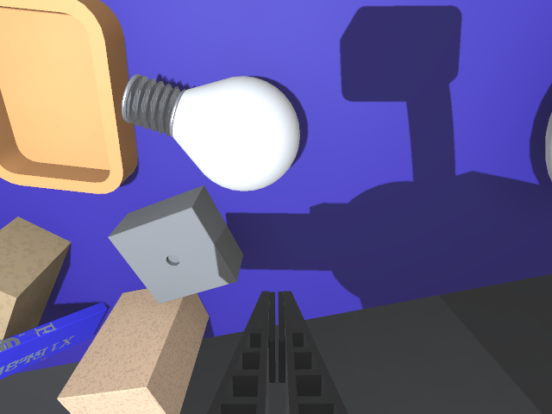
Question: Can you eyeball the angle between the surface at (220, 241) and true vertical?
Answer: approx. 0°

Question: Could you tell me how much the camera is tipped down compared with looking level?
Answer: approx. 60°

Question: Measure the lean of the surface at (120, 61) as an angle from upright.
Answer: approx. 0°

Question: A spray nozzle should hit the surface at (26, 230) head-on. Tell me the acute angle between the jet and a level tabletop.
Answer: approx. 0°

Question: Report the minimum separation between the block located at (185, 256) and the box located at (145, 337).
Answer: approx. 0.3 inches

